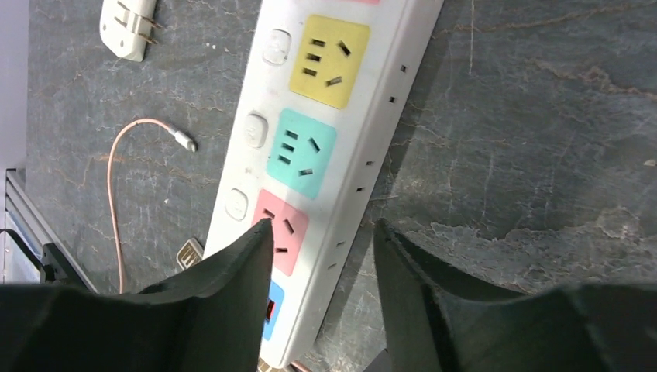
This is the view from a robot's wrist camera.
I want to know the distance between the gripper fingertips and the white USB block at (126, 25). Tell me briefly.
approx 244 mm

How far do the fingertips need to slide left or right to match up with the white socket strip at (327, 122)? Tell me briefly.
Maybe 2 mm right.

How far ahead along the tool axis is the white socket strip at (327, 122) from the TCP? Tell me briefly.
31 mm more.

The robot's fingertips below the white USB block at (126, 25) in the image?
Yes.

